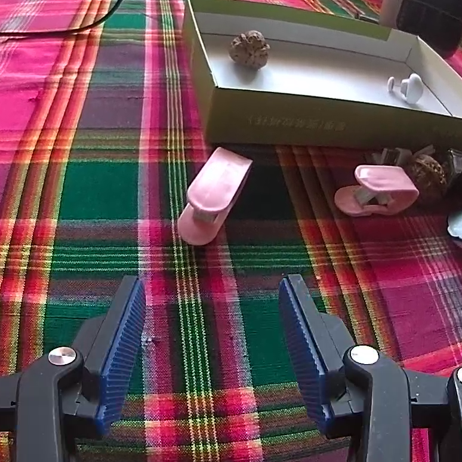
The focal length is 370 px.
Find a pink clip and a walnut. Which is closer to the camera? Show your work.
Pink clip: pixel (211, 197), depth ≈ 14.4 cm
Walnut: pixel (250, 49), depth ≈ 24.1 cm
Compare the depths: 14.4 < 24.1
Closer to the camera: pink clip
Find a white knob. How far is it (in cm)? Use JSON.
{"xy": [408, 88], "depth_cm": 26.1}
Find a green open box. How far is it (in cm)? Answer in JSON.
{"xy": [330, 129], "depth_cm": 20.0}
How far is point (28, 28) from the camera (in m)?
0.27
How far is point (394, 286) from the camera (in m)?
0.15
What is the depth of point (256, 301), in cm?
14.3
